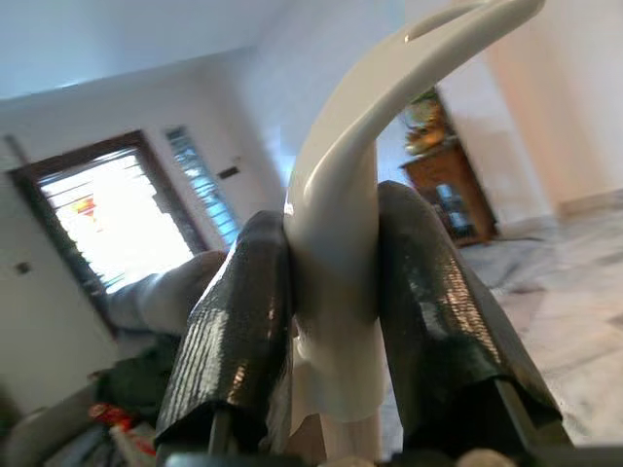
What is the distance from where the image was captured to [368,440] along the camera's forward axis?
110 mm

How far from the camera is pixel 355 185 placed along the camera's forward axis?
0.07 metres

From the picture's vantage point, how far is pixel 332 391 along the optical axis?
9.7 centimetres

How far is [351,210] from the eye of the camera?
0.07 m

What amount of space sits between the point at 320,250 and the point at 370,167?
0.02m

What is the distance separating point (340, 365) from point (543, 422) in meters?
0.04

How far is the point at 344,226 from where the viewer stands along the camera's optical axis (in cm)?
7.5

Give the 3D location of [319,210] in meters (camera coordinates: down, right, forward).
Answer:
(-0.003, 0.001, 0.075)

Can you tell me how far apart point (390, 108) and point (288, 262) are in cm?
3.4

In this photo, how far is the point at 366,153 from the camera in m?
0.07

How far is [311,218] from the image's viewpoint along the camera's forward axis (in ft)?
0.25

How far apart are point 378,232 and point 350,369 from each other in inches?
1.41

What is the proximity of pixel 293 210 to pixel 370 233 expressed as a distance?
0.66 inches

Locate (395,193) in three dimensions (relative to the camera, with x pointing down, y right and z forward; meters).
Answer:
(-0.007, 0.016, 0.076)

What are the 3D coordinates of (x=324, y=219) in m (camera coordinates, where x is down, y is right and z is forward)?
(-0.002, 0.002, 0.075)

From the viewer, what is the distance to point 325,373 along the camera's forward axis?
9.4 cm

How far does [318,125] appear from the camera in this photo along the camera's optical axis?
75mm
